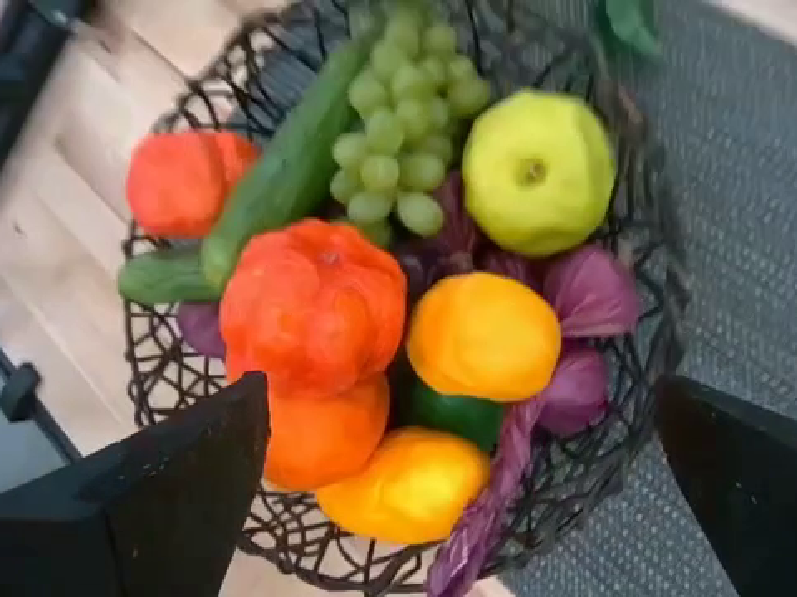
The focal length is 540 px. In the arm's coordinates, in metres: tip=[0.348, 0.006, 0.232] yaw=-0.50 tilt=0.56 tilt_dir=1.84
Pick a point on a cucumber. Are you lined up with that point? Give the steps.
Cucumber: at (283, 158)
Where the gripper would land: (562, 359)
Gap right in the image ≈ -0.132 m
Gap up in the image ≈ 0.096 m
Image right, in the arm's axes = (cos(yaw), sin(yaw)) = (cos(-0.50), sin(-0.50)) = (0.878, -0.479)
Image up, in the arm's axes = (-sin(yaw), cos(yaw)) = (0.479, 0.878)
Move = gap right × image right + gap up × image up = -0.132 × (0.878, -0.479) + 0.096 × (0.479, 0.878) = (-0.070, 0.148) m
Target = tip + move = (0.348, 0.006) + (-0.070, 0.148) = (0.278, 0.154) m
Length of the move = √((-0.070)² + 0.148²) = 0.164 m
Lined up (within 0.02 m)? 0.164 ≥ 0.02, so no
